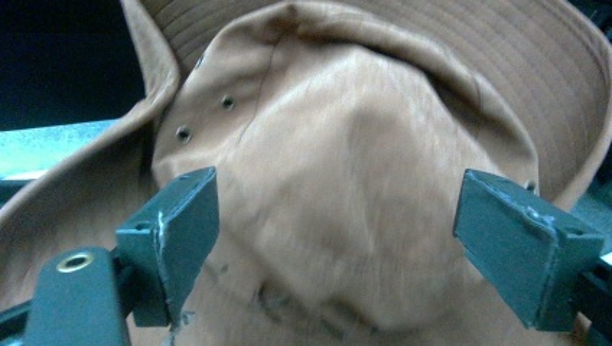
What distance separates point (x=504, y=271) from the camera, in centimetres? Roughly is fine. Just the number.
8
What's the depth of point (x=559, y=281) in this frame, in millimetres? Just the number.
64
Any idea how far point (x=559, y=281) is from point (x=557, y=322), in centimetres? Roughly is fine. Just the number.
1
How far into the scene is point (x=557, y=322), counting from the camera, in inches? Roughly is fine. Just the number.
3
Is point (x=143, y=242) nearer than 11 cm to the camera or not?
Yes.
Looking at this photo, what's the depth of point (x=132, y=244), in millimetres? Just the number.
63
